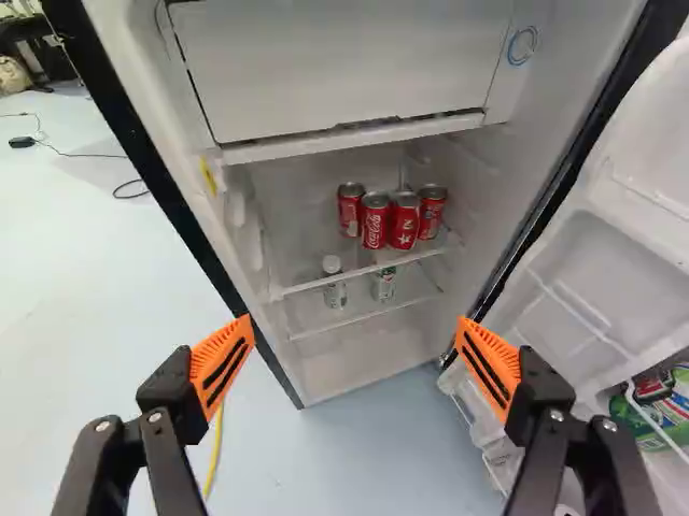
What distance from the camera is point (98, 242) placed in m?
1.115

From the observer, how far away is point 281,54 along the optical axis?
0.226 m

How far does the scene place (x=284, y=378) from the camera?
52.2cm

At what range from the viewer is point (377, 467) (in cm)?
58.4

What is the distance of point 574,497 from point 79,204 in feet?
7.035

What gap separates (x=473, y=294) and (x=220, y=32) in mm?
558

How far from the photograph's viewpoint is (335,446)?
0.611 metres

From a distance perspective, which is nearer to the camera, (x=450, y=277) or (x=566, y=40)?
(x=566, y=40)

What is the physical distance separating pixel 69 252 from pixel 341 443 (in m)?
1.373

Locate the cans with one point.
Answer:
(403, 220)

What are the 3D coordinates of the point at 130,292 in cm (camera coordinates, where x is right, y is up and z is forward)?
(-81.4, -8.8, 92.4)

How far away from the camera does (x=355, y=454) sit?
0.601 metres

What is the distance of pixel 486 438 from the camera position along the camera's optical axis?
550 mm

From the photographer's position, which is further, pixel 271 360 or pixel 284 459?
pixel 284 459

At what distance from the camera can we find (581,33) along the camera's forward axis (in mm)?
252

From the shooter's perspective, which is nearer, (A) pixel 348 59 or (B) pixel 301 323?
(A) pixel 348 59

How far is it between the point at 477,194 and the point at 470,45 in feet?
0.764

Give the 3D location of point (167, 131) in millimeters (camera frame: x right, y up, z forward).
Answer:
(-131, 96, 177)
